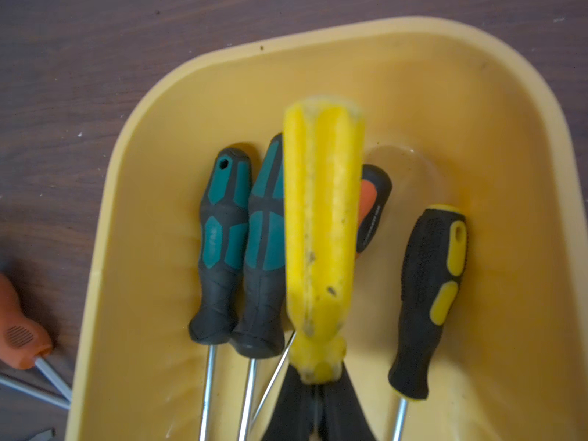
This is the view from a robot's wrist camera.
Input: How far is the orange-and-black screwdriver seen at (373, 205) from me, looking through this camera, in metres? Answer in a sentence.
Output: The orange-and-black screwdriver seen at (373, 205) appears at a camera distance of 0.121 m.
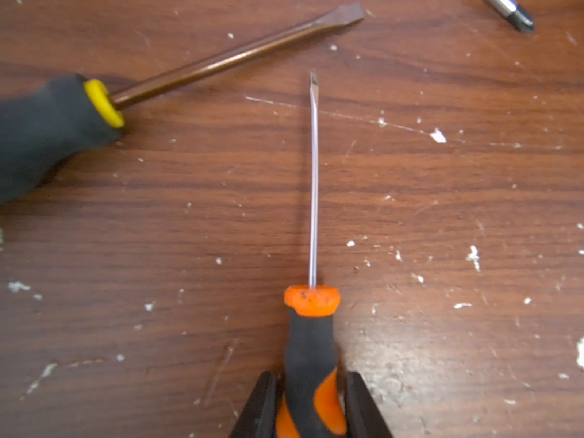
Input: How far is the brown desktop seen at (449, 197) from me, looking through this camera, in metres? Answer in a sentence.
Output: The brown desktop seen at (449, 197) appears at a camera distance of 0.099 m.
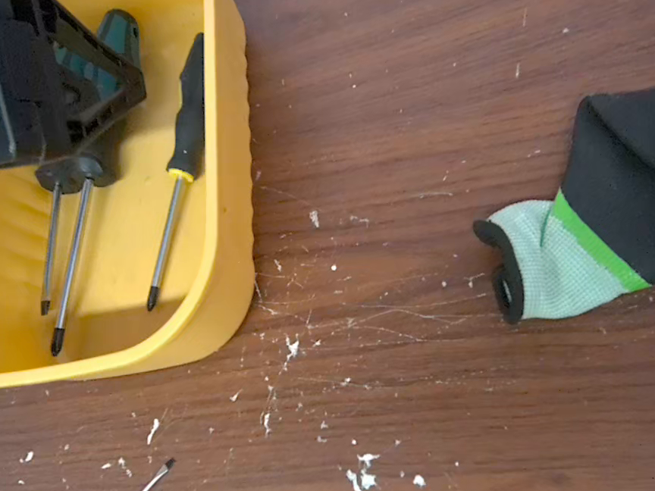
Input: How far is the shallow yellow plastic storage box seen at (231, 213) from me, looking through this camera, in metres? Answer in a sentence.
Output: The shallow yellow plastic storage box seen at (231, 213) appears at a camera distance of 0.247 m.
